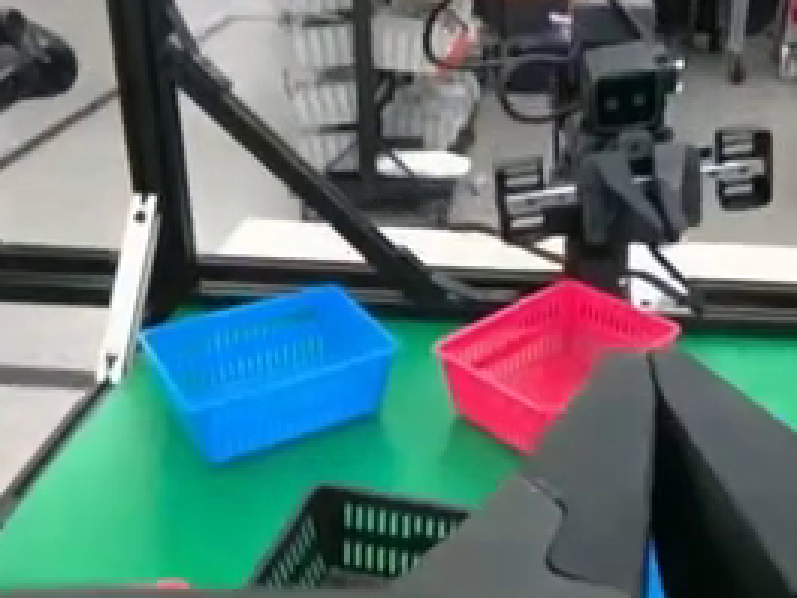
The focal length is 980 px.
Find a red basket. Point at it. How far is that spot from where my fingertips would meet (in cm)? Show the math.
Where the fingertips would meet: at (643, 391), depth ~ 10.9 cm
Red basket: at (520, 360), depth ~ 73.5 cm
Ahead = object depth - fingertip depth = 73.5 - 10.9 = 62.6 cm
Right of the fingertips ~ -3.1 cm
Down from the fingertips ~ 8.3 cm
Distance = sqrt(ahead**2 + right**2 + down**2) = sqrt(62.6**2 + (-3.1)**2 + 8.3**2) = 63.2 cm
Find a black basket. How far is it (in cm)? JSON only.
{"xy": [357, 533], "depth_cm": 54.5}
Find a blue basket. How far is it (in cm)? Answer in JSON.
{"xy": [273, 400], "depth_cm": 63.8}
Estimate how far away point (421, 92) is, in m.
3.13
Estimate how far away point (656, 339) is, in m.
0.72
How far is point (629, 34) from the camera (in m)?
0.65
